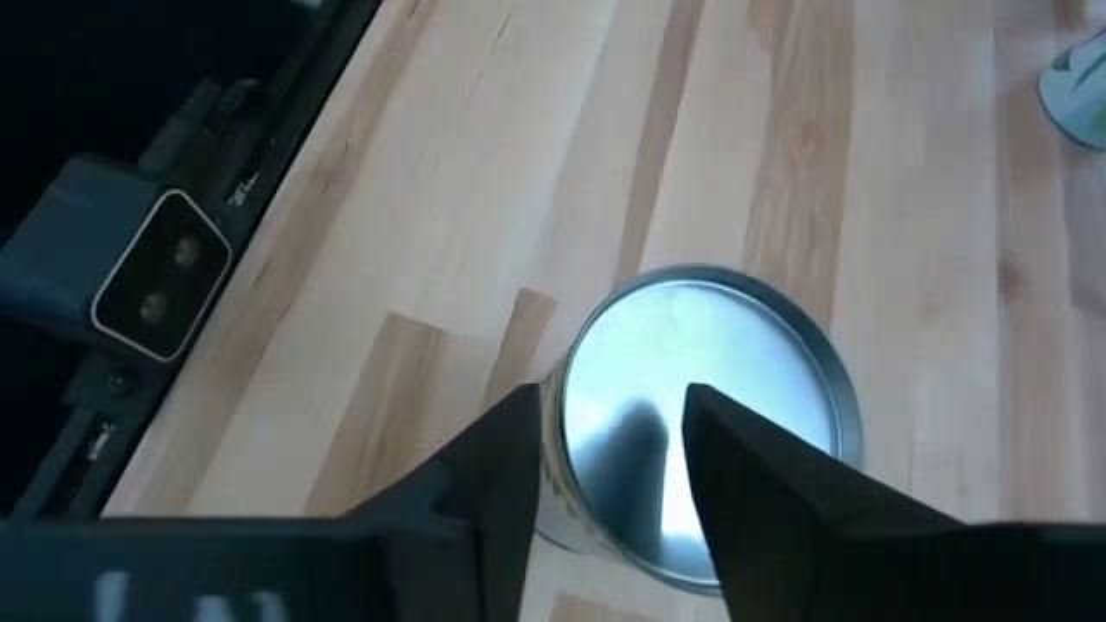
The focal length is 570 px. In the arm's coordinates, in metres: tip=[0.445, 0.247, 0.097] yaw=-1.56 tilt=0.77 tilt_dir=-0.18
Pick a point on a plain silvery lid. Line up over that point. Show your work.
Plain silvery lid: at (726, 355)
Where the gripper would land: (616, 413)
Error right in the picture ≈ 0.023 m
Error up in the picture ≈ 0.014 m
Picture right, in the arm's axes = (cos(yaw), sin(yaw)) = (cos(-1.56), sin(-1.56)) = (0.011, -1.000)
Picture up, in the arm's axes = (-sin(yaw), cos(yaw)) = (1.000, 0.011)
Move = error right × picture right + error up × picture up = 0.023 × (0.011, -1.000) + 0.014 × (1.000, 0.011) = (0.014, -0.023) m
New position = tip + move = (0.445, 0.247) + (0.014, -0.023) = (0.459, 0.224) m
Distance to move = √(0.014² + (-0.023)²) = 0.027 m
Lined up already (within 0.02 m)? 0.027 ≥ 0.02, so no
